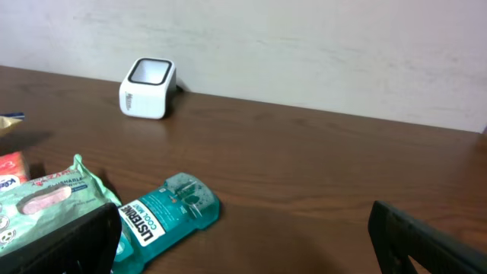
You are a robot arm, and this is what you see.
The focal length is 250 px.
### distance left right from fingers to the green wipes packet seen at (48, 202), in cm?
19.6 cm left, more or less.

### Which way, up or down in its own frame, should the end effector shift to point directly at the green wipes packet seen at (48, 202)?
For pointing at the green wipes packet seen at (48, 202), the required vertical shift in the gripper frame is down.

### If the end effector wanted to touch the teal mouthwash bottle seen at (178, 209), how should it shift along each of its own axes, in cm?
You'd move 6.8 cm left, 11.0 cm down and 13.5 cm forward.

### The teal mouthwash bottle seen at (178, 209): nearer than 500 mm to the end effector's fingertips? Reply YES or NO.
YES

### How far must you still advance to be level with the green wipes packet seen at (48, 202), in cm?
The green wipes packet seen at (48, 202): 12.4 cm.

